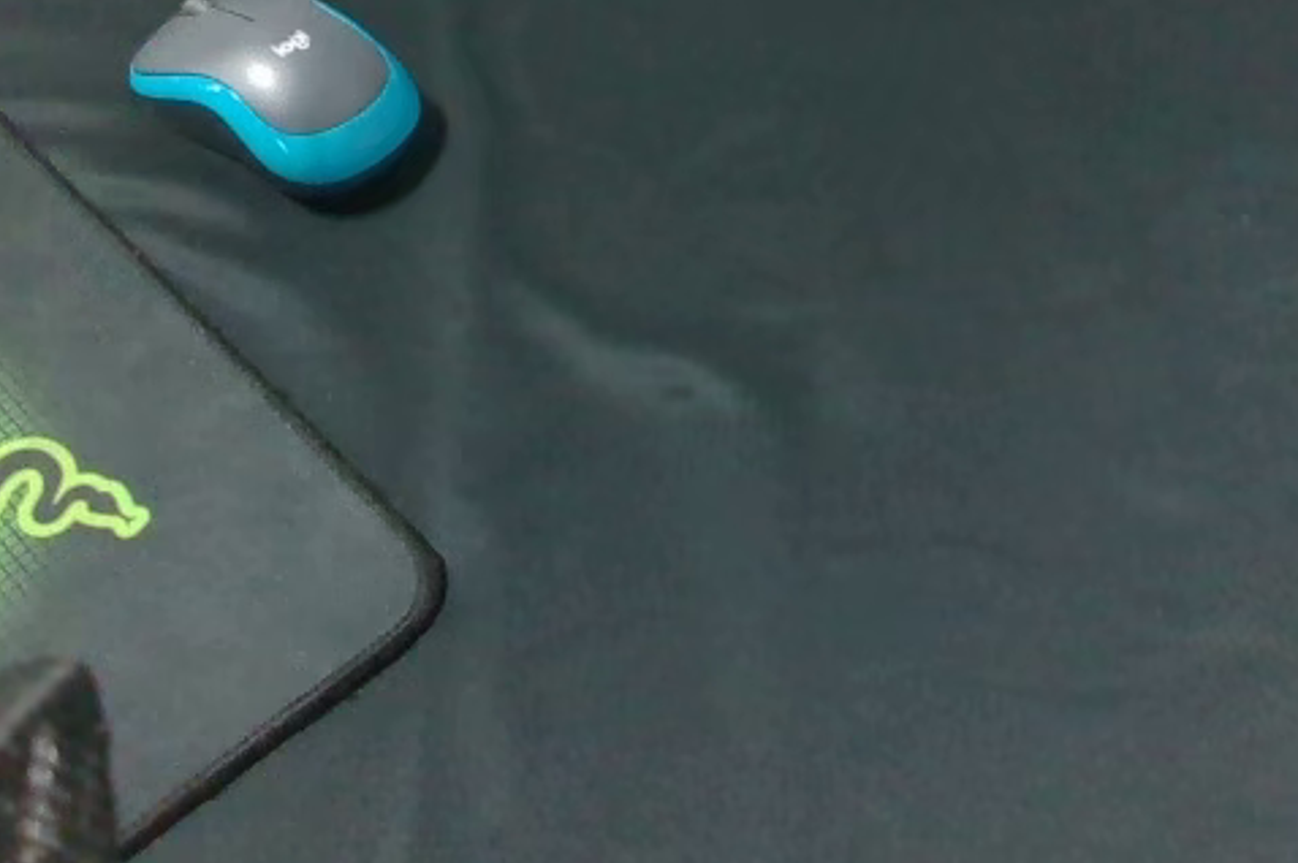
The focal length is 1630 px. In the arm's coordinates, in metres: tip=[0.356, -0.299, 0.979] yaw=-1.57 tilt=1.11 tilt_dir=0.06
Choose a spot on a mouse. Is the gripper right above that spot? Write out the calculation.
Mouse: at (275, 82)
Going straight down, the gripper lands: below the image
Error right in the image: about -0.137 m
Error up in the image: about 0.306 m
Image right, in the arm's axes = (cos(yaw), sin(yaw)) = (cos(-1.57), sin(-1.57)) = (0.001, -1.000)
Image up, in the arm's axes = (-sin(yaw), cos(yaw)) = (1.000, 0.001)
Move = error right * image right + error up * image up = -0.137 * (0.001, -1.000) + 0.306 * (1.000, 0.001) = (0.306, 0.137) m
Goal = tip + move = (0.356, -0.299) + (0.306, 0.137) = (0.662, -0.162) m
Distance to move = sqrt(0.306^2 + 0.137^2) = 0.335 m
Lined up (within 0.02 m)? 0.335 >= 0.02, so no
